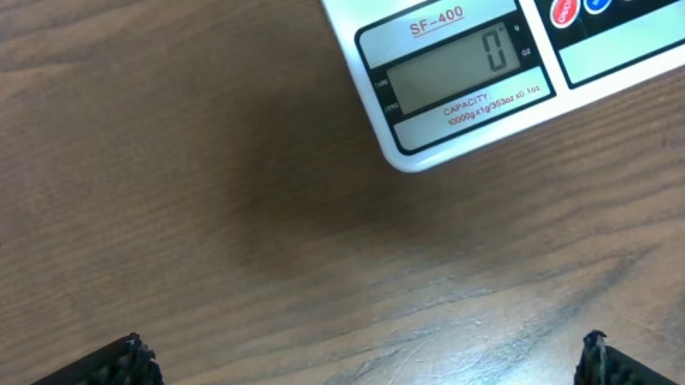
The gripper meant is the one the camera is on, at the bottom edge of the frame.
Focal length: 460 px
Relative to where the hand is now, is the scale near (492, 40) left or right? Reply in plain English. My answer: right.
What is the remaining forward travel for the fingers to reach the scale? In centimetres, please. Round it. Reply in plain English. Approximately 13 cm.
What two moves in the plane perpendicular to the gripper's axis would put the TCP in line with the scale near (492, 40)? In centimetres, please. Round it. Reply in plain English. It's 5 cm right and 5 cm up in the gripper's frame.
